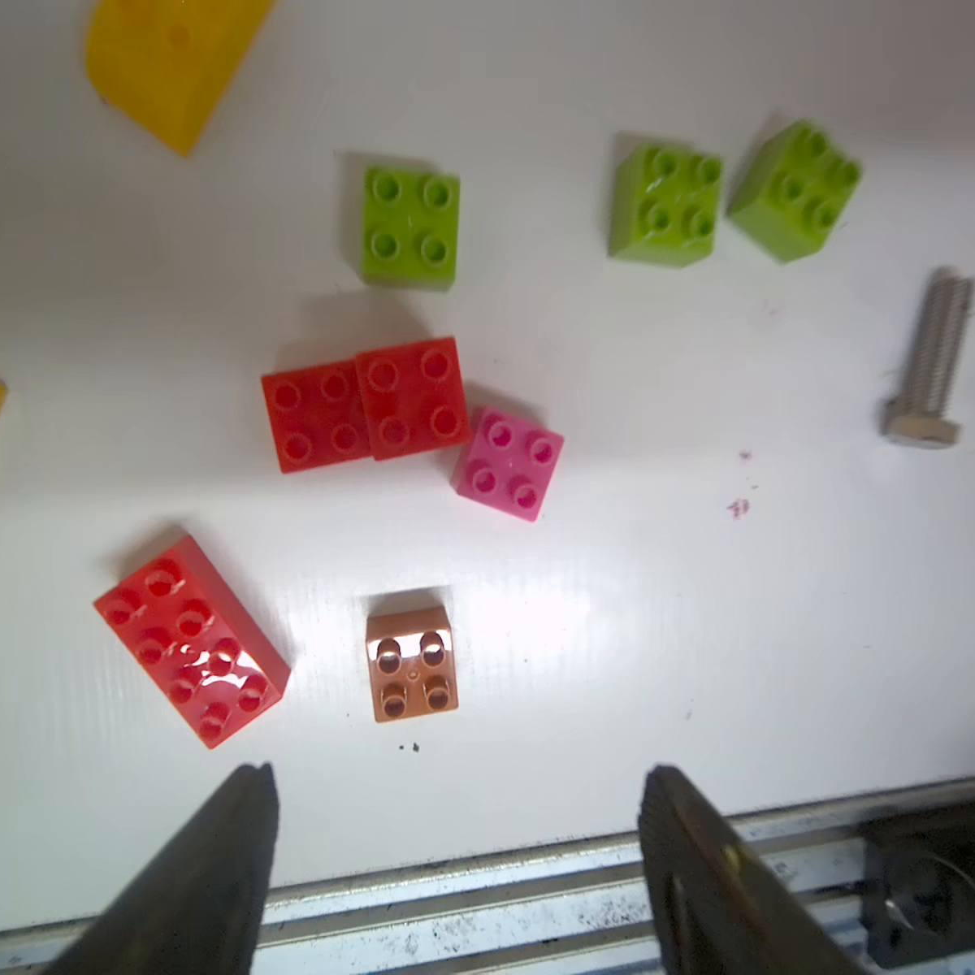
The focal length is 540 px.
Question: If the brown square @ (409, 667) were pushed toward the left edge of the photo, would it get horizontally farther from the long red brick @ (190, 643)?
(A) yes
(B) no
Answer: (B)

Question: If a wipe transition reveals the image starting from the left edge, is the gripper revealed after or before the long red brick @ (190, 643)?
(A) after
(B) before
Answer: (A)

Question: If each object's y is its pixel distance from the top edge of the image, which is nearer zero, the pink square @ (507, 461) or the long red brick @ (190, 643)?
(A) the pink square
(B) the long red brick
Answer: (A)

